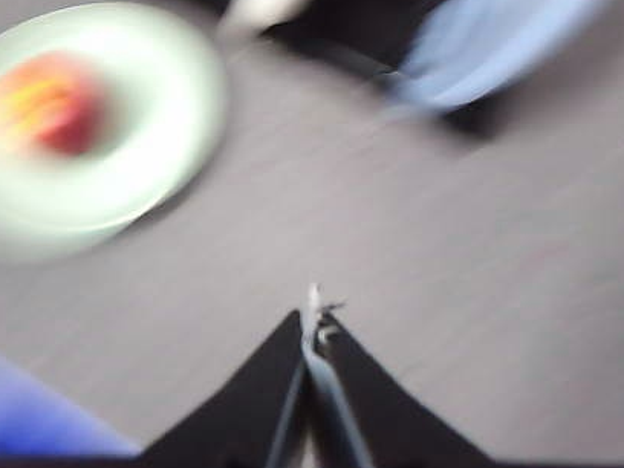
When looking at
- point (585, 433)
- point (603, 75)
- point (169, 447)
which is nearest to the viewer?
point (169, 447)

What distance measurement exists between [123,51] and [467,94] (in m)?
0.286

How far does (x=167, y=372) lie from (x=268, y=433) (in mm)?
391

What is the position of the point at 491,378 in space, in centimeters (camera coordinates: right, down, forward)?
(11.8, 9.5, 46.0)

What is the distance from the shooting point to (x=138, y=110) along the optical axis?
537mm

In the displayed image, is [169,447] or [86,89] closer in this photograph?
[169,447]

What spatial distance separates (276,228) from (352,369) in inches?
15.70

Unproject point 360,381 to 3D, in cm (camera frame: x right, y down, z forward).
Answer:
(0.7, 2.1, 10.0)

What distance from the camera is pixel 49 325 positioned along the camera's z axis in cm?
47.1

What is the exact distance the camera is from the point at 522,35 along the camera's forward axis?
1.314 feet

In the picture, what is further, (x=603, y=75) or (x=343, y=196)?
(x=603, y=75)

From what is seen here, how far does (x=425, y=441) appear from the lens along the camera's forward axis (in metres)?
0.085

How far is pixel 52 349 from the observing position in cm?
46.5

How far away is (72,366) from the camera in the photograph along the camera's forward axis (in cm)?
46.1

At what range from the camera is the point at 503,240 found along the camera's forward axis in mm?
497

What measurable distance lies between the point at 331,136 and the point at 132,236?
0.547 ft

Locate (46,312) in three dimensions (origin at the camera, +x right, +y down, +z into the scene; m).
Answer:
(-0.181, 0.053, 0.475)

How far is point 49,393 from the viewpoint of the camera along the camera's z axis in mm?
454

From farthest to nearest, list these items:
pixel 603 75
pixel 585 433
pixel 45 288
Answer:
pixel 603 75, pixel 45 288, pixel 585 433

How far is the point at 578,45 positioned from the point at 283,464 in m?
0.551

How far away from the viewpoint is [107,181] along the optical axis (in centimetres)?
51.2

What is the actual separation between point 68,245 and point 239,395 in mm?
430
